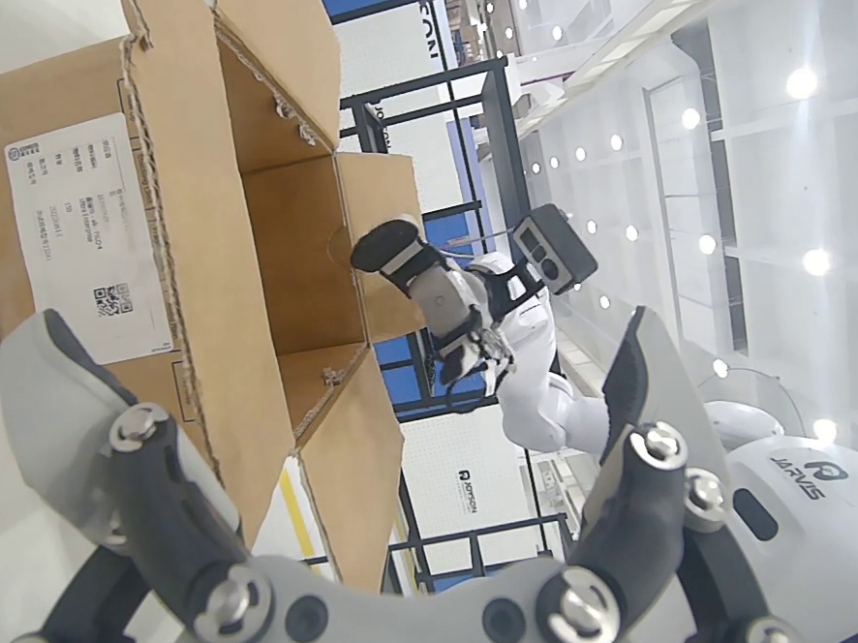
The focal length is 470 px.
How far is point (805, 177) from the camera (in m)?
3.983
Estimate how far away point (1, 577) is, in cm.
21.2
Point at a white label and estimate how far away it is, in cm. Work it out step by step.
Position in the image: (80, 215)
Endpoints: (61, 127), (111, 362)
Span in pixels = √((111 − 61)² + (362 − 127)²) = 240 px
Actual span ≈ 12.8 cm
Distance = focal length × actual span / span in pixels = 470 × 12.8 / 240 = 25.1 cm
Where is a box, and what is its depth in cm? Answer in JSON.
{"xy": [158, 183], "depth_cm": 11.9}
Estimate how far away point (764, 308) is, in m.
4.607
